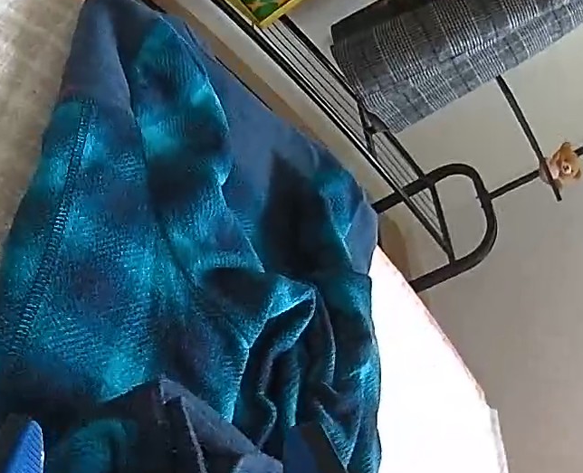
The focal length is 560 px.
[INFO] distance between the spot at pixel [299, 29] and the fleece jacket @ [157, 224]: 103.8cm.
[INFO] the spot at pixel [482, 133] or the fleece jacket @ [157, 224] in front: The fleece jacket @ [157, 224].
[INFO] the spot at pixel [413, 43] depth estimate: 85.9cm.
[INFO] the spot at pixel [272, 435]/the spot at pixel [499, 329] closer to camera: The spot at pixel [272, 435].
[INFO] lens-to-spot at pixel [299, 29] distance: 118.8cm.
[INFO] the spot at pixel [177, 177] vs the spot at pixel [45, 411] farther: The spot at pixel [177, 177].
[INFO] Euclidean distance the spot at pixel [45, 411] to the spot at pixel [482, 133]: 157.4cm.
[INFO] d(the spot at pixel [177, 177], the spot at pixel [272, 435]): 13.8cm.
